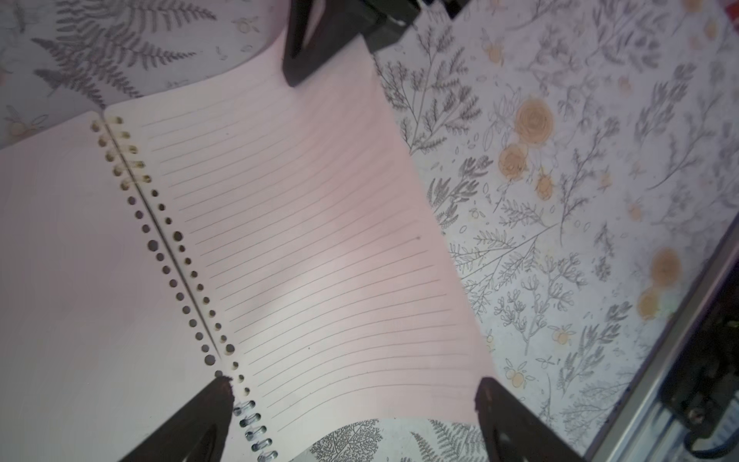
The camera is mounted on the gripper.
Which is at less depth: pixel x=424, y=61 or pixel x=146, y=57? Answer in JSON.
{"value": "pixel x=146, y=57"}
Judge whether pixel x=86, y=359 lies more than 10 centimetres away from the camera. Answer in JSON.
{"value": true}
Need to know the nearer one: pixel x=508, y=242 or pixel x=310, y=101. Answer in JSON.
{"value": "pixel x=310, y=101"}
Is pixel x=187, y=192 more distant from the camera than 40 centimetres? Answer in JSON.
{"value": false}
At what distance from the camera does pixel x=243, y=220 appear (cm)? No need to be exact. Answer in JSON.
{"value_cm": 18}
